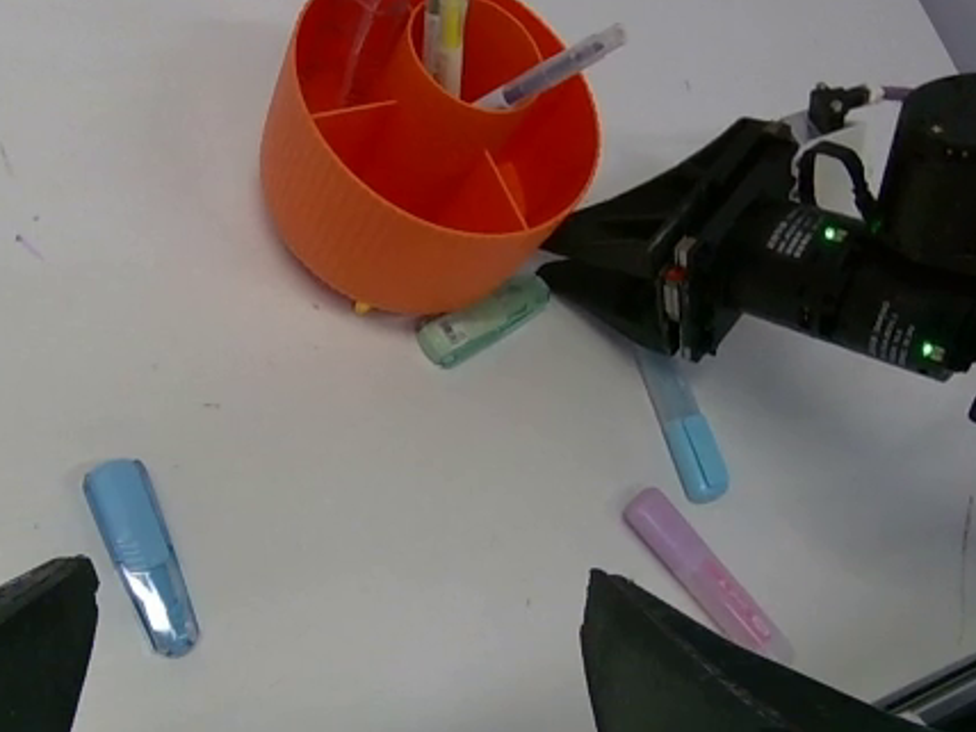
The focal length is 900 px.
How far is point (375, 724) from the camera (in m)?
0.39
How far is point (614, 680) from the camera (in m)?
0.13
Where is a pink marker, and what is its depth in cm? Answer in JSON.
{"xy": [655, 521], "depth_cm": 45.7}
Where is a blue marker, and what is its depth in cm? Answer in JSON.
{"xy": [696, 454], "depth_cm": 48.0}
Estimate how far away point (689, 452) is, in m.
0.48
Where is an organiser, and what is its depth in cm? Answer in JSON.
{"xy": [484, 185], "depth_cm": 39.5}
